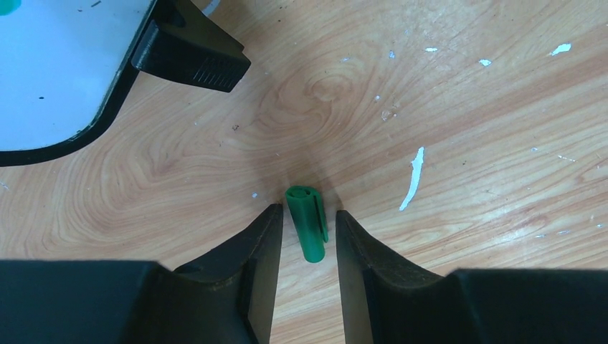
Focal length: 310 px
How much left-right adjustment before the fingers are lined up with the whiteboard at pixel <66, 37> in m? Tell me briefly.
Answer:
Probably 0.056 meters left.
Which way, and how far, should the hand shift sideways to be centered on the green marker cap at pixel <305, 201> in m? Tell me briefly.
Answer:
Looks like 0.001 meters left.
